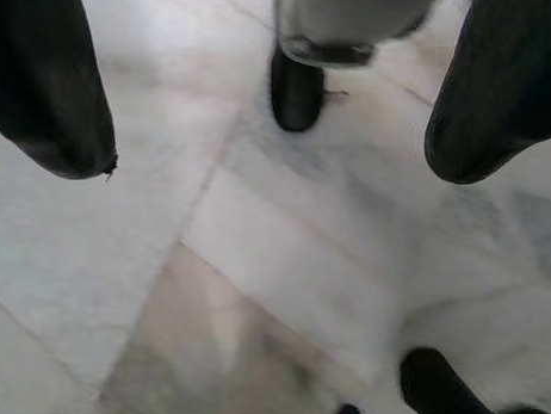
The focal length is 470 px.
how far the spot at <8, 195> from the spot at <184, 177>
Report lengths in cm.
23.6 cm
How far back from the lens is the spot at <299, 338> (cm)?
62.1 cm
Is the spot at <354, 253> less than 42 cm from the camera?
no
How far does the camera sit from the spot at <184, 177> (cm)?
61.7 cm
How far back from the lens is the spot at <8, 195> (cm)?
62.1 cm
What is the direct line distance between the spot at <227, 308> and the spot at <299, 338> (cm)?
10.2 cm
